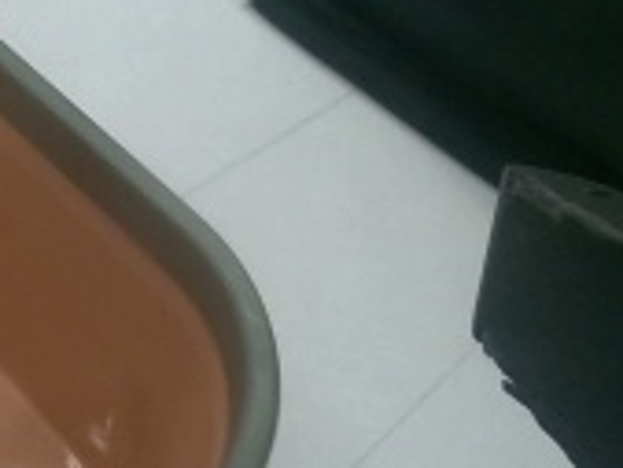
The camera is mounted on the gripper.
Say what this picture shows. A close view of the rounded corner of an orange-brown container with a grey rim on a pale surface, with dark shapes on the right.
Point (492, 57): more than 30 inches from the lens or not? Nope
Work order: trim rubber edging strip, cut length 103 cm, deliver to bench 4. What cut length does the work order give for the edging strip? The work order gives a cut length of 103 cm.
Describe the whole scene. A container with an orange-brown inside and a grey rim fills the lower left, on a pale surface crossed by thin lines. A large dark shape fills the upper right corner. Below it, a dark piece with a ragged edge comes in from the right side.
Find the distance between the point @ (587, 23) and the camera. In inches, please. 13.0
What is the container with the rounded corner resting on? A pale tiled surface
